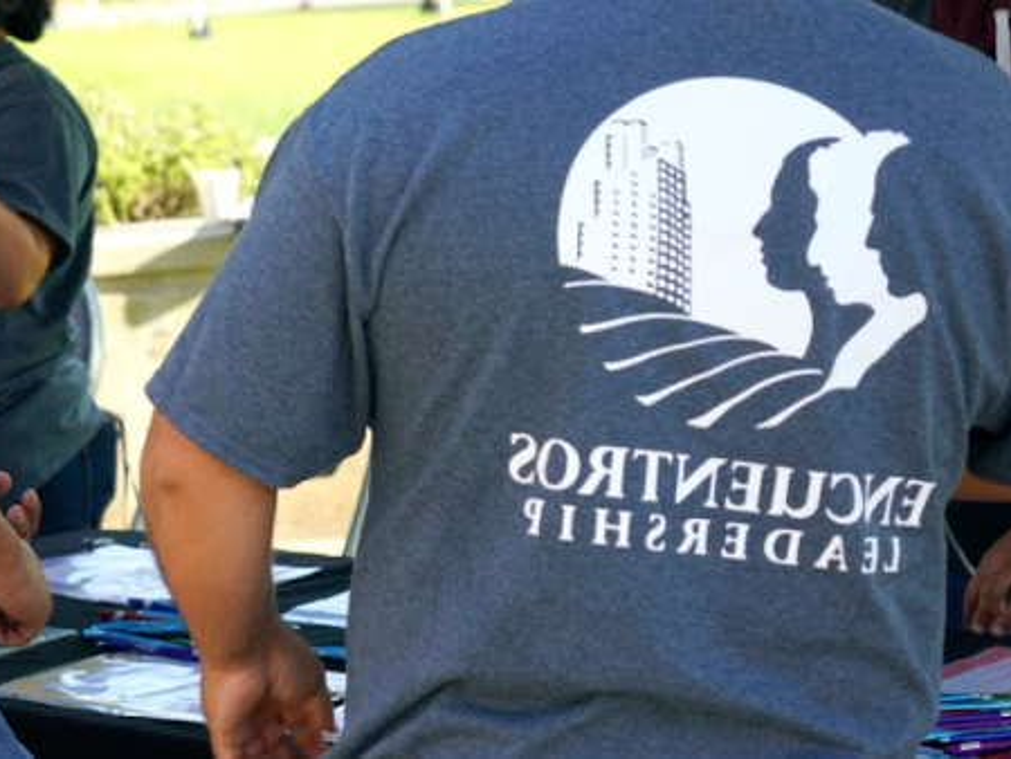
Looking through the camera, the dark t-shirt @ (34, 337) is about 358 cm away.
